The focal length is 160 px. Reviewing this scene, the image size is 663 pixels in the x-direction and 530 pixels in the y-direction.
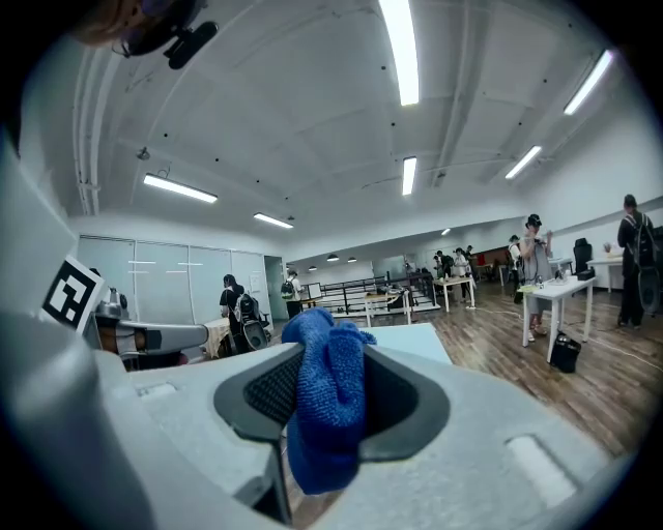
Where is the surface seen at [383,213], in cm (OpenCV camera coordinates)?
(146.6, -155.5, 428.8)

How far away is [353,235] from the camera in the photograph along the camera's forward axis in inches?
181.80

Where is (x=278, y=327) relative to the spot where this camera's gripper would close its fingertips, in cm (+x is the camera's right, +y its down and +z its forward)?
(-163.3, 174.6, 419.8)

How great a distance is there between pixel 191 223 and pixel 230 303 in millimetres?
2129

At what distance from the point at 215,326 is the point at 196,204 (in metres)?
2.759

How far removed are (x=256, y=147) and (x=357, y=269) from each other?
4.504 m

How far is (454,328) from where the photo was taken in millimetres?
2322

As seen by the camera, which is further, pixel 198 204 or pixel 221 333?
pixel 198 204

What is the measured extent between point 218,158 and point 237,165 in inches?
15.74

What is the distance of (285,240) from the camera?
547.8 cm

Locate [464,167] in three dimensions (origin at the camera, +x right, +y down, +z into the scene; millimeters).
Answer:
(3212, -2453, 2748)

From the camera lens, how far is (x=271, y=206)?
4013 millimetres

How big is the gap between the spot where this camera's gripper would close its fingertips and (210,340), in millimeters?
3083

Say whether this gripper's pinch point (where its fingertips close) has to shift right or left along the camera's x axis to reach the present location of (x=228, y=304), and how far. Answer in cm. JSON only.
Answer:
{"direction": "left", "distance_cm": 176.9}

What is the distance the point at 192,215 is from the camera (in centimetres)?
266.9

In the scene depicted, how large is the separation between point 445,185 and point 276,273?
601.8 cm

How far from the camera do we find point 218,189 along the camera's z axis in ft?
9.178

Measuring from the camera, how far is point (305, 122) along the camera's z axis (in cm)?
191.4

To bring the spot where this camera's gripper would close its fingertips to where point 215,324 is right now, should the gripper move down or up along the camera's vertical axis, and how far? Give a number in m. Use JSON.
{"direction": "down", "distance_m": 0.994}

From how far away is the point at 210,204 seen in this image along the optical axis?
3.068 metres

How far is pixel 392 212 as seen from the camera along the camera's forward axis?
13.788 feet

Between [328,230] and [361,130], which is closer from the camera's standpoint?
[361,130]

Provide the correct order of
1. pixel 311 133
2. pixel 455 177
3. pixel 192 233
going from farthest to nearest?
pixel 455 177 → pixel 192 233 → pixel 311 133

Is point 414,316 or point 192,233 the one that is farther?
point 414,316

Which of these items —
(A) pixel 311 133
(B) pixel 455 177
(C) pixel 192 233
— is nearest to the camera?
(A) pixel 311 133

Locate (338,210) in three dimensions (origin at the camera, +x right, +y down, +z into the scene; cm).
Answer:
(15.1, -179.9, 478.6)

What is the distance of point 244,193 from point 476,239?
7355mm
